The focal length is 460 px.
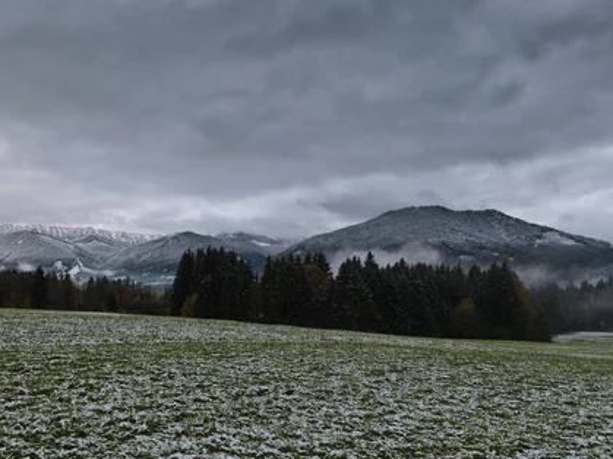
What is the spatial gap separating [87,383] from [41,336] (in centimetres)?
1607

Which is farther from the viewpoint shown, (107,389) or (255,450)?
(107,389)

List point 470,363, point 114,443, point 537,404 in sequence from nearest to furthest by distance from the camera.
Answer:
point 114,443, point 537,404, point 470,363

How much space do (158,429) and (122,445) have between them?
5.47 ft

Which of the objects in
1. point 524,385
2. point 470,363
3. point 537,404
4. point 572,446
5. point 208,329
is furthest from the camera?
point 208,329

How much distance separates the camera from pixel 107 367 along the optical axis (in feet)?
73.2

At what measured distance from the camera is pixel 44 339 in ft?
99.1

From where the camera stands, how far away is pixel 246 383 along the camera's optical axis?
69.6ft

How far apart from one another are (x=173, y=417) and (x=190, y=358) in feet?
38.9

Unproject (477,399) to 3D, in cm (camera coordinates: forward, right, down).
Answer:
(2222, 792, 805)

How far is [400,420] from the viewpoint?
1749 cm

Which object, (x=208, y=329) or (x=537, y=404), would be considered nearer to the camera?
(x=537, y=404)

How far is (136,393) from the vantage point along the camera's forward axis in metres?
17.8

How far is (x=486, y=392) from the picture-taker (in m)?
24.1

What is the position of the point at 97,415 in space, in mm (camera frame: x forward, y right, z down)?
(14703, -7070, 6330)

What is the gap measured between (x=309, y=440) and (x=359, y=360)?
59.3 ft

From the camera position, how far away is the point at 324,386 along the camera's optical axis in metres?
22.2

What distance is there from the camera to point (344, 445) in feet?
46.8

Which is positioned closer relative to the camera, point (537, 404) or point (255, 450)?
point (255, 450)

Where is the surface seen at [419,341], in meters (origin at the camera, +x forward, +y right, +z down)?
(55.69, 13.15, 13.44)

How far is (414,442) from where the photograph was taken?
15240 millimetres

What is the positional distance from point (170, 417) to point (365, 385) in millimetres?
11189

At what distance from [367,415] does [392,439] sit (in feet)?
8.22
